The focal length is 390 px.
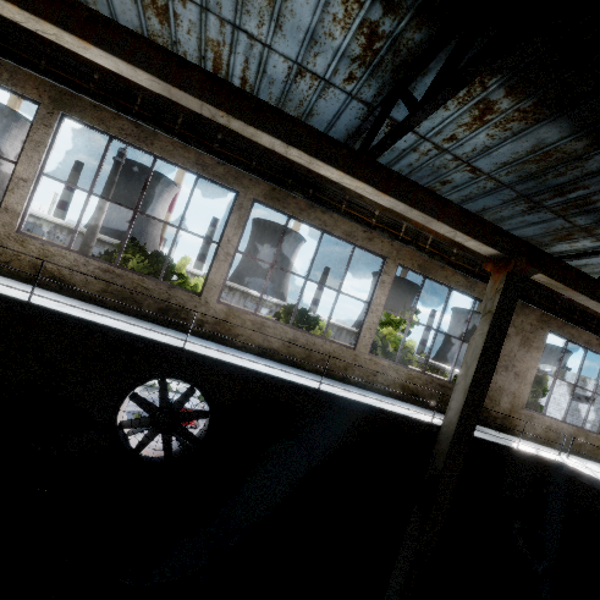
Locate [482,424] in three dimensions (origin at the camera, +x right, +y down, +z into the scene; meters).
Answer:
(5.51, 3.78, 11.15)

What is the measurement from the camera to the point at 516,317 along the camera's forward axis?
37.4 feet

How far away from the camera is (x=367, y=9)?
5790mm

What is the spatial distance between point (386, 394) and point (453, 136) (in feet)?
21.1

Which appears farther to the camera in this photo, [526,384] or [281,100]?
[526,384]

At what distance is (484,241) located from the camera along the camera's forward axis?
7.56 m

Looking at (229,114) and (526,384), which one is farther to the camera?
(526,384)

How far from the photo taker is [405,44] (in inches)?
240

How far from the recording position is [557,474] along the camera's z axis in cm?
1186

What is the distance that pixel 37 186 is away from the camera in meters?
8.67

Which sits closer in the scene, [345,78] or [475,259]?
[345,78]

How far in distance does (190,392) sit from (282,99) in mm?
6816

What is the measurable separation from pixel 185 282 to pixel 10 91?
17.4 m

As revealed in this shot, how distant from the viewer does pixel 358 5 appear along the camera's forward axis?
5.79 metres

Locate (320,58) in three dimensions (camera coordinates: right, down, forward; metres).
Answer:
(0.39, -4.17, 7.09)

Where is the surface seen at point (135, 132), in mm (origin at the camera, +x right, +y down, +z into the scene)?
(-3494, -3551, 9025)

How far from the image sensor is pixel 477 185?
8.98 metres

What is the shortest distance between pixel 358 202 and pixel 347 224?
619 millimetres

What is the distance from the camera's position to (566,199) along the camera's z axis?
8.18 m

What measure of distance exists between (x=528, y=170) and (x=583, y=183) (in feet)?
3.53

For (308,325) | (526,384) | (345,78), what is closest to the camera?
(345,78)

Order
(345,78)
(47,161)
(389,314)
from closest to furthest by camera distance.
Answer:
(345,78)
(47,161)
(389,314)

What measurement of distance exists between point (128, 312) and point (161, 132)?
13.0 ft
